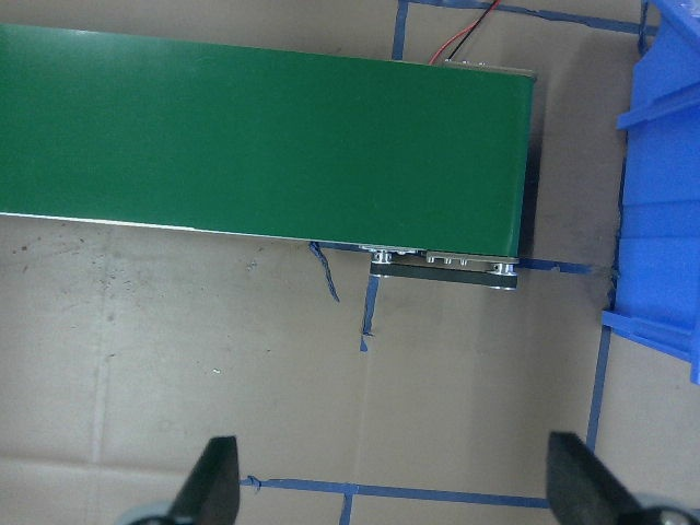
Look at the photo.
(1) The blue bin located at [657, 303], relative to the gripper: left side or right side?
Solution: Pretty sure it's right.
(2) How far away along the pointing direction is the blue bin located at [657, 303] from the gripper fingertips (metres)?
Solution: 0.272 metres or so.
